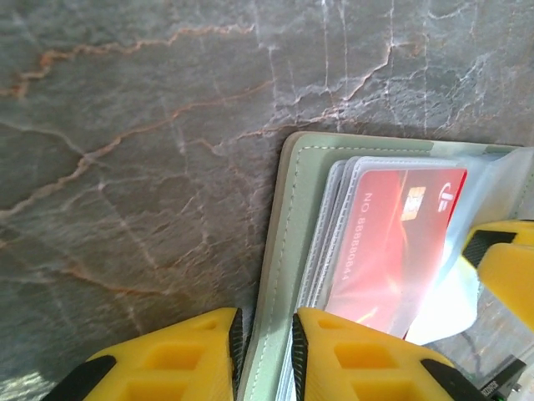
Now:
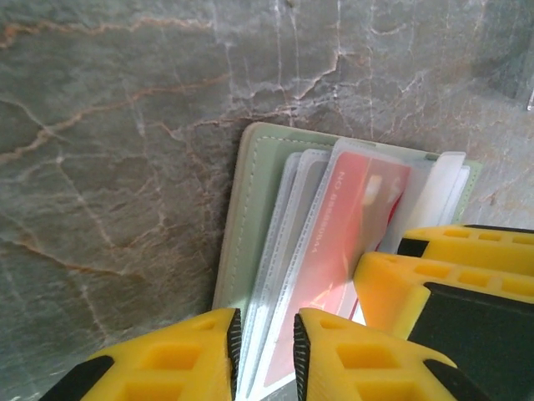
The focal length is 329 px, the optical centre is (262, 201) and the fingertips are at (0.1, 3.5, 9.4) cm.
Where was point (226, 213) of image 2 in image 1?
[268, 227]
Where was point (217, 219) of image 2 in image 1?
[261, 232]
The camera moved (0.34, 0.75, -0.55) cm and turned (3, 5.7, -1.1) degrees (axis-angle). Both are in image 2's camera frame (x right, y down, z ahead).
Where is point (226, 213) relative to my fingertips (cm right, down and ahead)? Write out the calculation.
In image 1: (268, 227)
Lens distortion: small
With the camera's turn undone = (268, 227) rotated by (-3, -5.7, 1.1) degrees = (234, 244)
Parallax in y = 244 - 213 = 31 px
Pixels from centre = 244 - 201 = 43 px
Depth = (focal length × move down - pixels from centre × move ahead) / parallax = (329 × 0.75 - 43 × (-0.55)) / 31 = (246.75 - (-23.65)) / 31 = 270.4 / 31 = 8.7 cm
Right of the camera = (x - centre x) × depth / focal length = (226 - 262) × 8.7 / 329 = -1.0 cm
Down from the camera = (y - centre y) × depth / focal length = (213 - 201) × 8.7 / 329 = 0.3 cm
Offset = (right, down, depth) - fingertips = (-1.0, 0.3, 8.7) - (0.1, 3.5, 9.4) = (-1.1, -3.2, -0.7) cm
Between the fingers? no
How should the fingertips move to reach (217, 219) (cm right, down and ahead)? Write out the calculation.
In image 1: (261, 232)
Lens distortion: small
With the camera's turn undone = (261, 232) rotated by (-3, -5.7, 1.1) degrees = (227, 249)
Parallax in y = 249 - 219 = 30 px
Pixels from centre = 249 - 201 = 48 px
Depth = (focal length × move down - pixels from centre × move ahead) / parallax = (329 × 0.75 - 48 × (-0.55)) / 30 = (246.75 - (-26.4)) / 30 = 273.15 / 30 = 9.1 cm
Right of the camera = (x - centre x) × depth / focal length = (217 - 262) × 9.1 / 329 = -1.2 cm
Down from the camera = (y - centre y) × depth / focal length = (219 - 201) × 9.1 / 329 = 0.5 cm
Offset = (right, down, depth) - fingertips = (-1.2, 0.5, 9.1) - (0.1, 3.5, 9.4) = (-1.3, -3.0, -0.3) cm
Between the fingers? no
